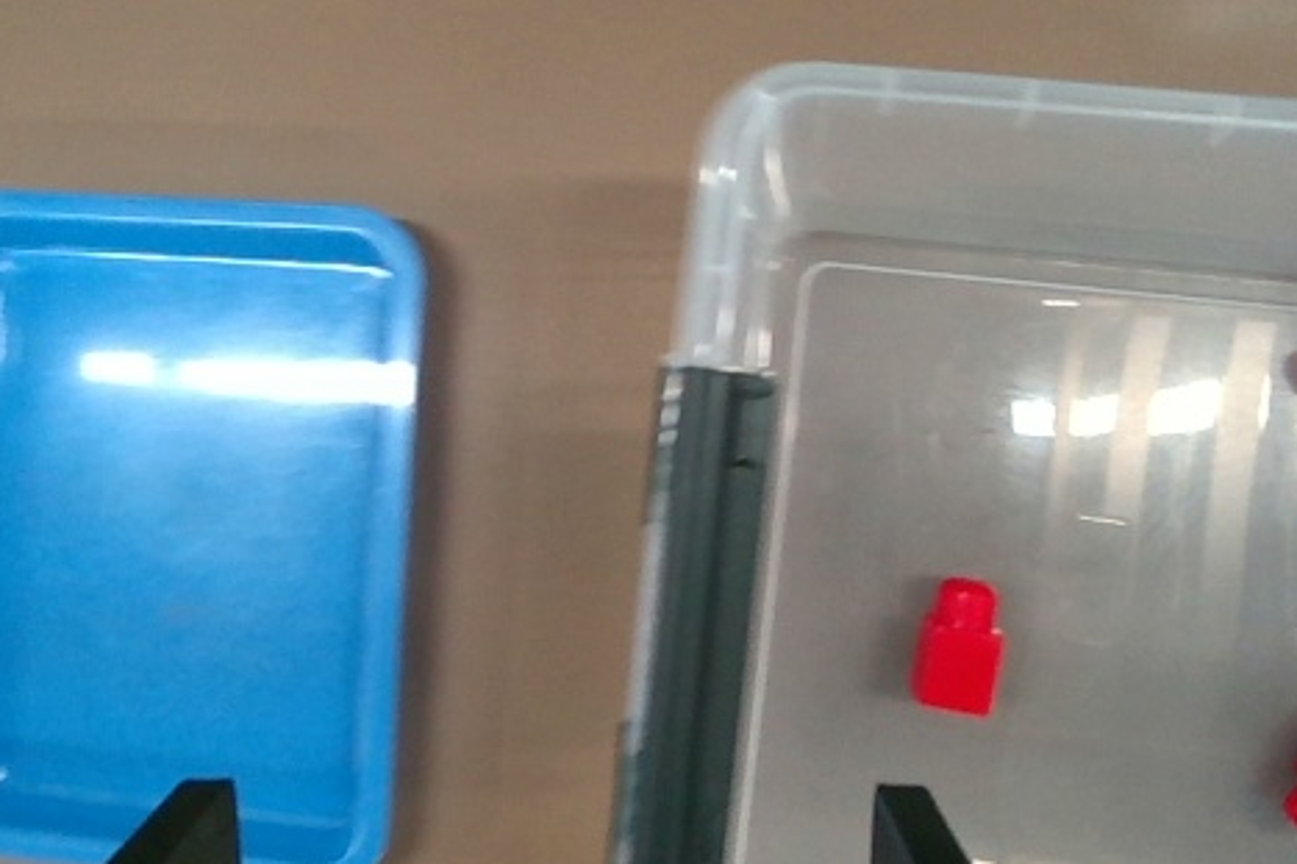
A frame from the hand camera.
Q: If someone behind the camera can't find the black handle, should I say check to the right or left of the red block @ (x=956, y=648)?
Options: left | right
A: left
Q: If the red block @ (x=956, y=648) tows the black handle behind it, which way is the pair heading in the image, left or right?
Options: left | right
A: right
